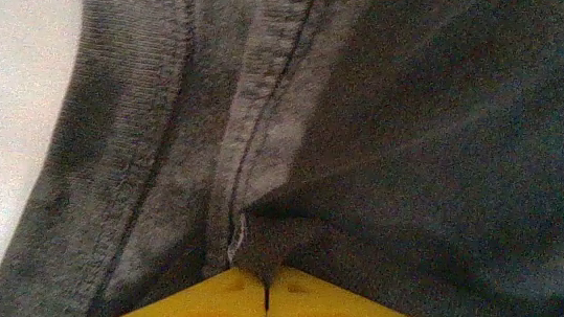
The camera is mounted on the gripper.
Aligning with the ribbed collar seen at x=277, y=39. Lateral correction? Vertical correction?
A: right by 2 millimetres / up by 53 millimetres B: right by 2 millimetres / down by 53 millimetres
A
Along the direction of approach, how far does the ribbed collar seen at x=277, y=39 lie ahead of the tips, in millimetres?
13 millimetres
